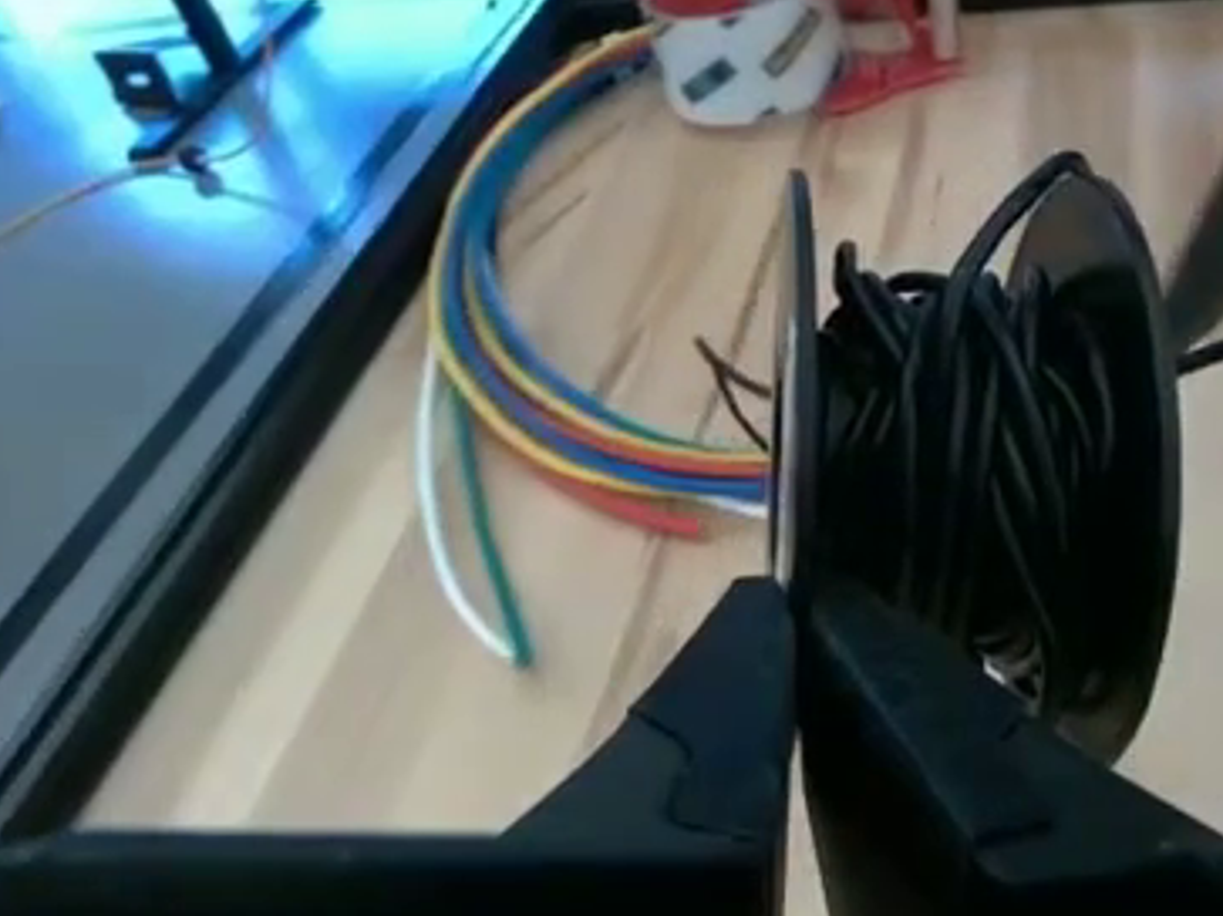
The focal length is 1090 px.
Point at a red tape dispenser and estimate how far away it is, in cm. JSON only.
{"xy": [803, 8], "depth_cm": 44.5}
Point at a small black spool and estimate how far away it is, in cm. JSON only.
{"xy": [1079, 244], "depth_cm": 11.6}
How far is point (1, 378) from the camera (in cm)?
202.0
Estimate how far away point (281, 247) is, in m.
2.13
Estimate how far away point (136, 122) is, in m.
2.70
